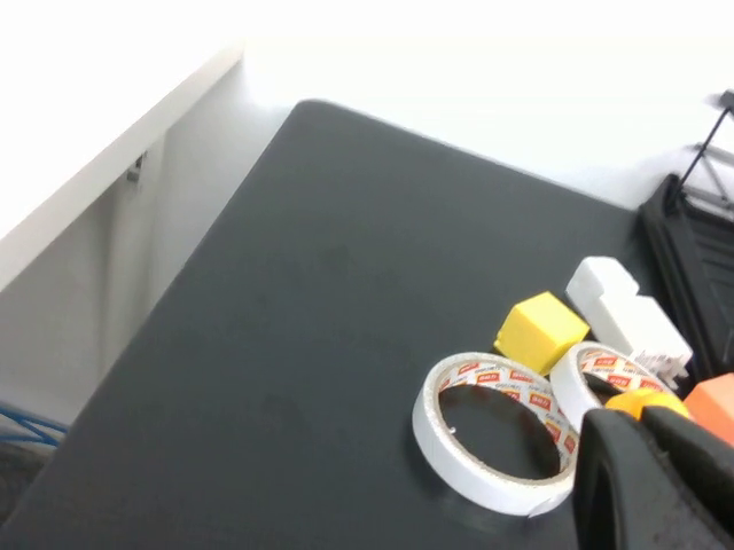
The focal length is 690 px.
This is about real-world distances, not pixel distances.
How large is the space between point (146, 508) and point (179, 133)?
1.771ft

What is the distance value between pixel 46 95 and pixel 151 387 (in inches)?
12.55

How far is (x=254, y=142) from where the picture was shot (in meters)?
0.758

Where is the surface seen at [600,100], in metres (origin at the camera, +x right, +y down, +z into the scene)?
(0.229, -0.177, 0.671)

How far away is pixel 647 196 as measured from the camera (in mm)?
715

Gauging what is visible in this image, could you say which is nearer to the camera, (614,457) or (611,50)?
(614,457)

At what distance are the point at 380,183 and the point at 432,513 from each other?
0.329 meters

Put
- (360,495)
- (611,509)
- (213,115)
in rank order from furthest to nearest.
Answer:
(213,115), (360,495), (611,509)

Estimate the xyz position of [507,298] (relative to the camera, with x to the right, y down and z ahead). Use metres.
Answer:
(0.108, 0.011, 0.514)

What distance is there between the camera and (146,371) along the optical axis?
0.366 m

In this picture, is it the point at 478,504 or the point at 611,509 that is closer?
the point at 611,509

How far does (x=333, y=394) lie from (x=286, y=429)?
0.039 metres

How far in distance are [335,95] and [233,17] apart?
124mm

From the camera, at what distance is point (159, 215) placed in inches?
32.62

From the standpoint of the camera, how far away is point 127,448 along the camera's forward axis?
32.6 centimetres

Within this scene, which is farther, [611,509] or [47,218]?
[47,218]

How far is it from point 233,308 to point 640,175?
18.50 inches

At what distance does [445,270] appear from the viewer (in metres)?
0.521

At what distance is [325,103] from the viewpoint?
0.709m

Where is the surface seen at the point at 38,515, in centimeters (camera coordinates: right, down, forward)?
(-13.5, 9.7, 29.0)

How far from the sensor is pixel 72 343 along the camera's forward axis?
87.5 centimetres

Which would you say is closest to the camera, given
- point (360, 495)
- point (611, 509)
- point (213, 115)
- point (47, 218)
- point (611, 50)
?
point (611, 509)

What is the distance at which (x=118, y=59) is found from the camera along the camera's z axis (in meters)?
0.646
